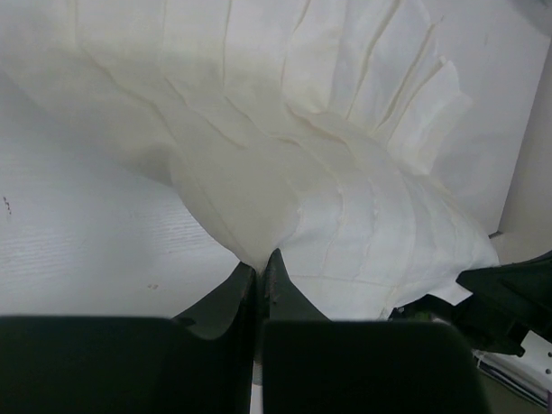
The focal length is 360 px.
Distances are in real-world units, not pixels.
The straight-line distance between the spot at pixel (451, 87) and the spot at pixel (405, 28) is 12.3 centimetres.
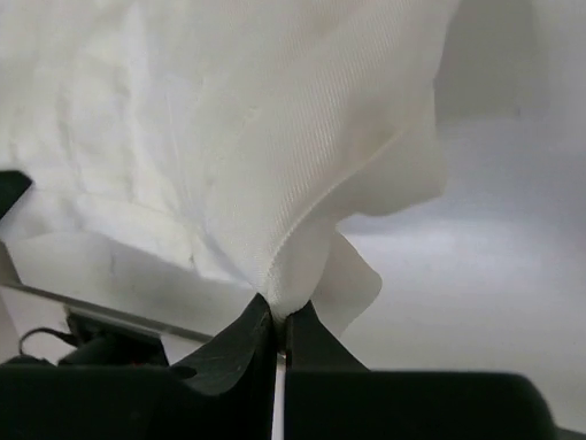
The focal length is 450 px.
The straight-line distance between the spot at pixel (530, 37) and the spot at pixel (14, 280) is 78.4 centimetres.
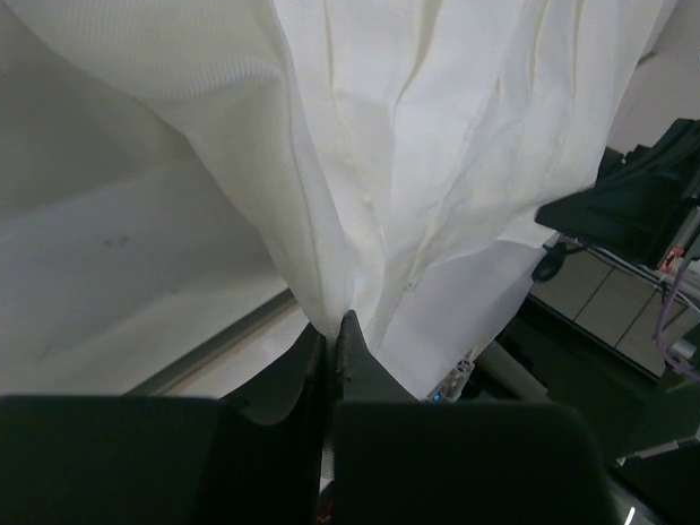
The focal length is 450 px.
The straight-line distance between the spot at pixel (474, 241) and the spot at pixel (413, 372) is 32.4 centimetres.
